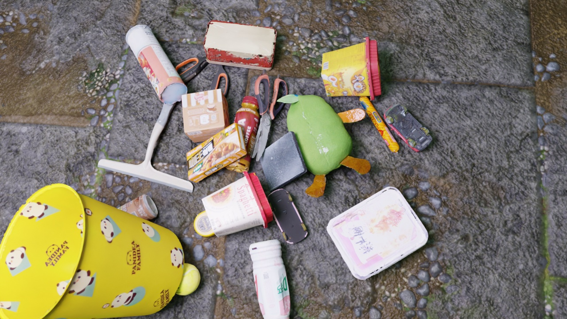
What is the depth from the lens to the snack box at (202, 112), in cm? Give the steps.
Opposite edges: (205, 90), (205, 140)
True size across the view ≈ 11.6 cm
Size in the image = 140 − 90 = 50 px
Focal length ≈ 410 px
Depth = focal length × true size / size in the image = 410 × 11.6 / 50 = 95.1 cm
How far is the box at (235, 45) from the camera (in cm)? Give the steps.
Opposite edges: (204, 41), (274, 49)
True size across the view ≈ 17.1 cm
Size in the image = √((274 − 204)² + (49 − 41)²) = 70 px
Depth = focal length × true size / size in the image = 410 × 17.1 / 70 = 100.2 cm
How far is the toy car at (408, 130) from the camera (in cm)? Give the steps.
Opposite edges: (388, 108), (427, 146)
True size across the view ≈ 12.3 cm
Size in the image = √((427 − 388)² + (146 − 108)²) = 54 px
Depth = focal length × true size / size in the image = 410 × 12.3 / 54 = 93.4 cm
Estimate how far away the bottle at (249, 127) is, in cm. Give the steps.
Opposite edges: (251, 96), (238, 172)
True size across the view ≈ 17.9 cm
Size in the image = √((251 − 238)² + (172 − 96)²) = 77 px
Depth = focal length × true size / size in the image = 410 × 17.9 / 77 = 95.3 cm
